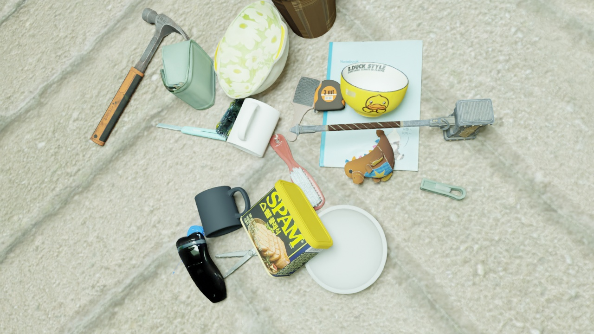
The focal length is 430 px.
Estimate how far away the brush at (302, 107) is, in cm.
82.9
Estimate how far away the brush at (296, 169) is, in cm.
80.1
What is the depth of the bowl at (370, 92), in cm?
75.4
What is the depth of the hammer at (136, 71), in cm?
91.8
